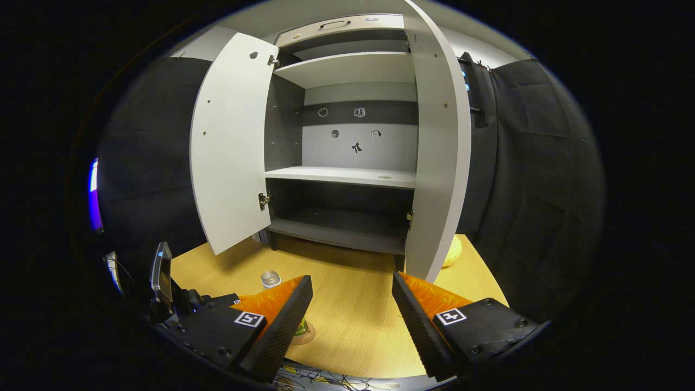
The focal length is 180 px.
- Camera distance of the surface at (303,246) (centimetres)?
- 67.6 centimetres
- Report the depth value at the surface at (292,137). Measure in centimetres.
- 63.4 centimetres
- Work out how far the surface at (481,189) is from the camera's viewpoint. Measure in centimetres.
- 81.9 centimetres
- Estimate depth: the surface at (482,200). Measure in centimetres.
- 83.6 centimetres
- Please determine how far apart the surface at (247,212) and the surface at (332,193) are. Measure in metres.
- 0.391 metres
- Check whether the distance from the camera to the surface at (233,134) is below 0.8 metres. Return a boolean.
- True
